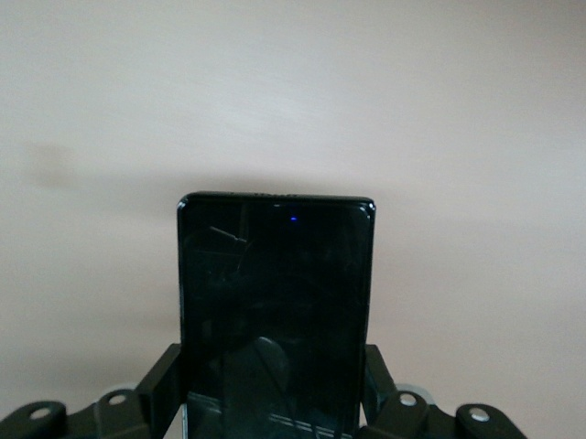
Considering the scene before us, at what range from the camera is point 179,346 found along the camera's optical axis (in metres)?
0.151

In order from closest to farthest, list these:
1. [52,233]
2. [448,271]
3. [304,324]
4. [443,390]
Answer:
1. [304,324]
2. [52,233]
3. [448,271]
4. [443,390]

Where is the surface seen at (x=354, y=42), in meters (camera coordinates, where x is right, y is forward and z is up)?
(0.041, 0.243, 0.125)

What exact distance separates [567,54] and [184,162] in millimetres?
288

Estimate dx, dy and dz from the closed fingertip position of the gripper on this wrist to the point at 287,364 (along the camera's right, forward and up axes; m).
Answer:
(0.007, -0.025, 0.007)

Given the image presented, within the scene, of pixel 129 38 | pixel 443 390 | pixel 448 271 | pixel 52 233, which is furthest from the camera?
pixel 443 390

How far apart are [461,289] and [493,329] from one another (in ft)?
0.164

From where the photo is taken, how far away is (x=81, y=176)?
24.5cm

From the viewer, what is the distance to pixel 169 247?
0.854 feet

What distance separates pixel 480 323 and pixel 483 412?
0.730 ft

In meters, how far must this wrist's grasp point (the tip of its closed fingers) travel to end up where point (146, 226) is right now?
0.147

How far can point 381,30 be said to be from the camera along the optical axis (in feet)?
0.798

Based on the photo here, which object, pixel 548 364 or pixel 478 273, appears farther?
pixel 548 364

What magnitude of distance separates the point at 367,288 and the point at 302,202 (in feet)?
0.133

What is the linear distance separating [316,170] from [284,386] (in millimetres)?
158

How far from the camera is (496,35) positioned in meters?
0.250

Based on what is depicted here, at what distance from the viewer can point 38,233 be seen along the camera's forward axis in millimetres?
250

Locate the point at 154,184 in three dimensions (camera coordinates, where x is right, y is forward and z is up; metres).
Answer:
(-0.100, 0.250, 0.028)

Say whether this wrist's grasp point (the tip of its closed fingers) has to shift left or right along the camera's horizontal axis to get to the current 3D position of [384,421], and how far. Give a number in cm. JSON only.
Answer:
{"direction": "right", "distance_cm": 3.5}

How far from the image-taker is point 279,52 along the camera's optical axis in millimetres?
240

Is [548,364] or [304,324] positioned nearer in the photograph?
[304,324]

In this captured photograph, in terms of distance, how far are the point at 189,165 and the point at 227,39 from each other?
8.8 cm

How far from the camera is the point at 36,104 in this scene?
23.3 centimetres

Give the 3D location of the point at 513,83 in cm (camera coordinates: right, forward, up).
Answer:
(16.0, 25.8, 10.3)

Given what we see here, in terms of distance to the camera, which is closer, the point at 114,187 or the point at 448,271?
the point at 114,187

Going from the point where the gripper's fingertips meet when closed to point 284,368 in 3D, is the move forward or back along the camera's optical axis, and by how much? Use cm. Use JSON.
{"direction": "back", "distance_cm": 2.5}

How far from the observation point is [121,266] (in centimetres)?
26.0
